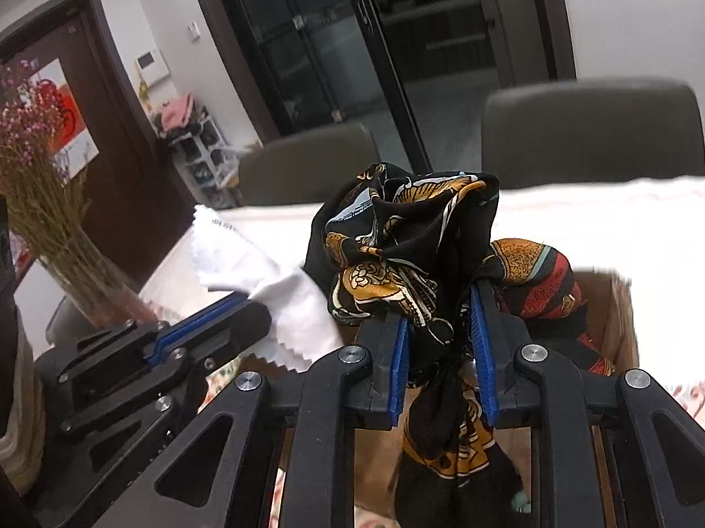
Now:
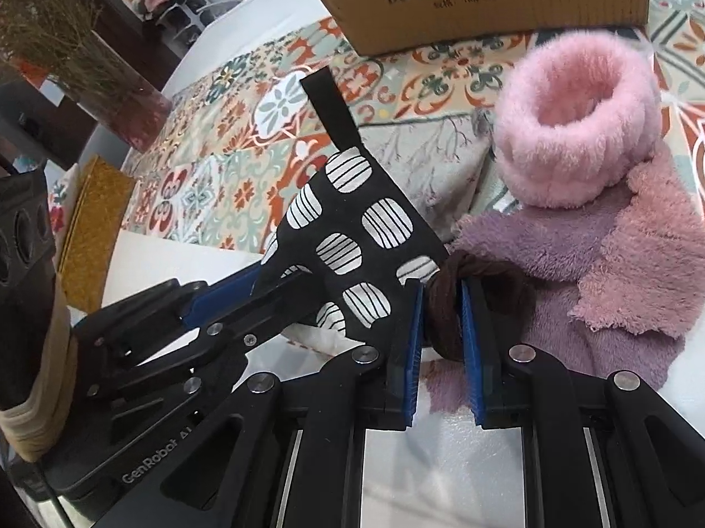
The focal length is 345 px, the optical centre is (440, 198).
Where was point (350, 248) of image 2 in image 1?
out of view
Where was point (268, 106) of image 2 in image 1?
hidden
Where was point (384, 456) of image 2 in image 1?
out of view
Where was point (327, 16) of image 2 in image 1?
hidden
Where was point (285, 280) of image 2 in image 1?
moved
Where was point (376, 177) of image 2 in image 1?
out of view
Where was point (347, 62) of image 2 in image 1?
hidden
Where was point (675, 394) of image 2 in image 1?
out of view
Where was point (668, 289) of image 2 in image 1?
out of view
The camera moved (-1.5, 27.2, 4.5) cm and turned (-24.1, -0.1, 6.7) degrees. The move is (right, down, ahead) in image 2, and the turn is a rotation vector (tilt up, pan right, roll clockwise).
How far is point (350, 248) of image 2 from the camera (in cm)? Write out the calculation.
In image 1: out of view, so can't triangulate
Depth ≈ 12.9 cm
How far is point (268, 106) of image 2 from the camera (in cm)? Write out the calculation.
In image 1: hidden, so can't triangulate
Depth ≈ 31.1 cm
